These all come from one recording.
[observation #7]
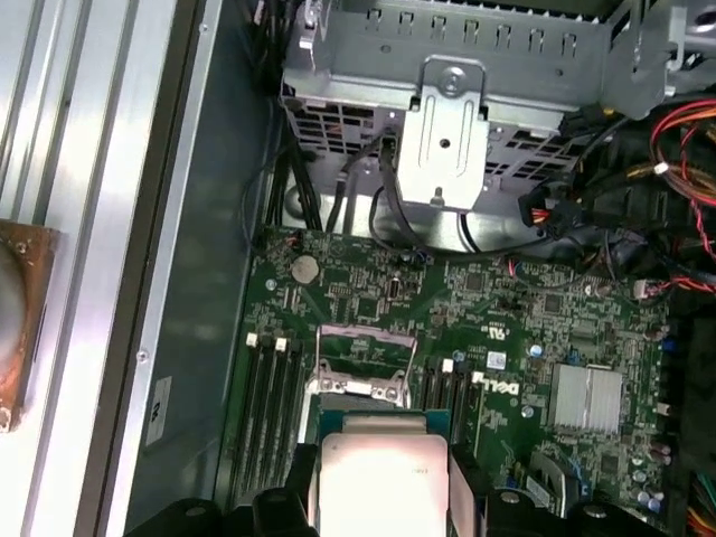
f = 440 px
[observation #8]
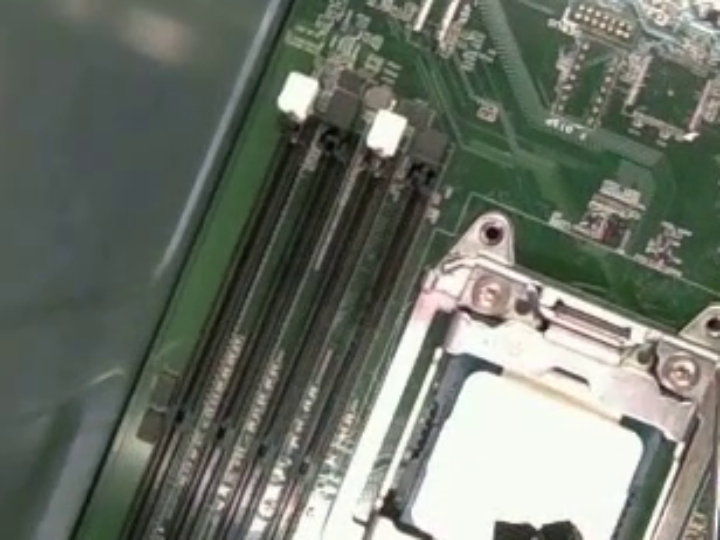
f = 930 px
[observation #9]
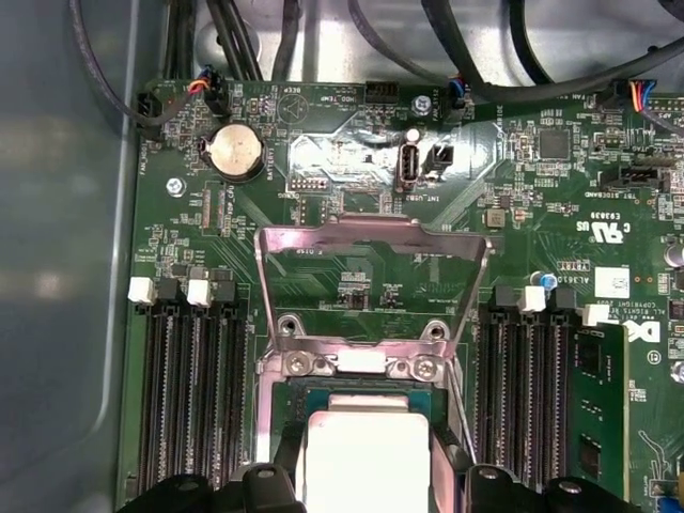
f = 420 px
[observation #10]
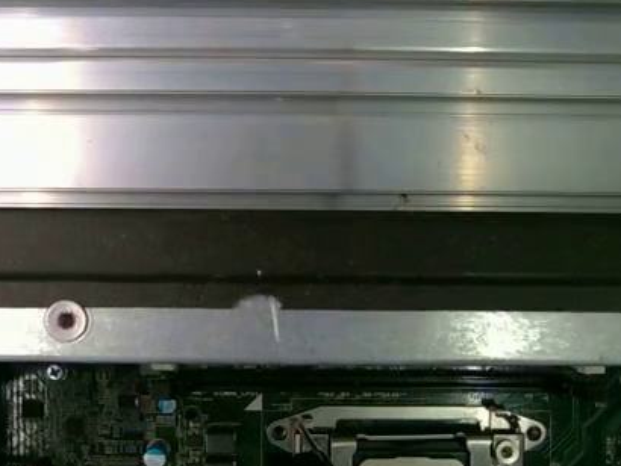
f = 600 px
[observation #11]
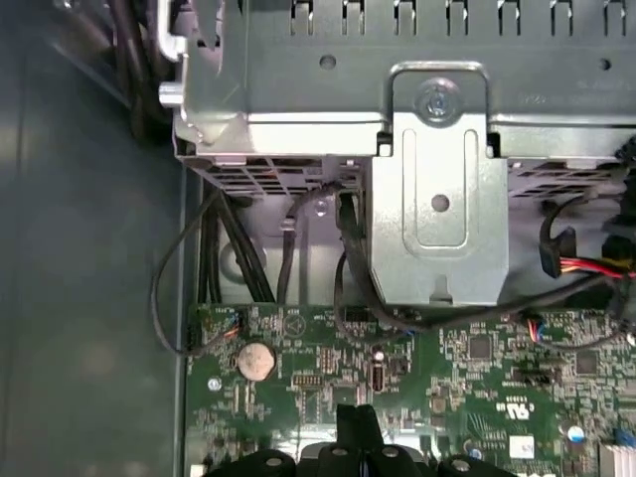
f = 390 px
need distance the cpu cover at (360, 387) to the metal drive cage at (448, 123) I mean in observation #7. Roughly 18.1 centimetres.
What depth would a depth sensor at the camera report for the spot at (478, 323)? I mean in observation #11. Maybe 21.6 centimetres.
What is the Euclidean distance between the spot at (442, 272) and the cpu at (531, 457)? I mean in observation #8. My estimate is 4.5 centimetres.
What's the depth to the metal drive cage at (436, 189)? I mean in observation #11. Somewhere near 13.8 centimetres.
